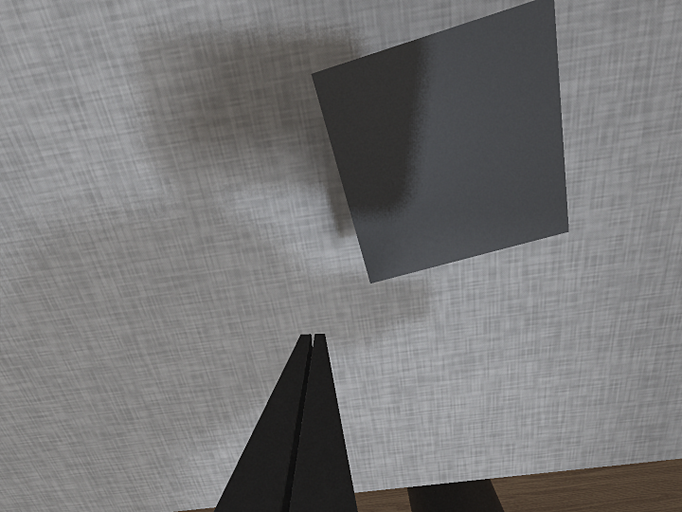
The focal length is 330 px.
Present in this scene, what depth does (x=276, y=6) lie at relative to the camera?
118 millimetres

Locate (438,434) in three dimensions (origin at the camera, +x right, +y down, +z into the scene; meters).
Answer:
(0.054, 0.100, 0.183)

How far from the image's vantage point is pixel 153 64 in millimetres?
124

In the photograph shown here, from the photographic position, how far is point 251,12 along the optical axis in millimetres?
119

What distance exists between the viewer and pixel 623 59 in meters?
0.12

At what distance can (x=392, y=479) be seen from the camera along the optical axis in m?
0.19

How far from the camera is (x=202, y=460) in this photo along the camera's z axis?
0.623 ft

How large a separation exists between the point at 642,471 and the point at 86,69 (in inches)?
72.19

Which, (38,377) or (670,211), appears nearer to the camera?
(670,211)

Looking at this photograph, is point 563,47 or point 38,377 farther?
point 38,377

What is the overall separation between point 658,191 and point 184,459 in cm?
27.4

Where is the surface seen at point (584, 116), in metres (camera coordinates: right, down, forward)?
(0.097, -0.055, 0.129)

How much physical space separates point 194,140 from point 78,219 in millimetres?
65

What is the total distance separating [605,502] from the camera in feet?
4.12

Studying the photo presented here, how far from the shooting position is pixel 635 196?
0.14 m

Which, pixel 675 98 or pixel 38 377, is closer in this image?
pixel 675 98

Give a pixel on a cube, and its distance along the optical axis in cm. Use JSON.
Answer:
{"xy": [451, 141], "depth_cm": 8.1}
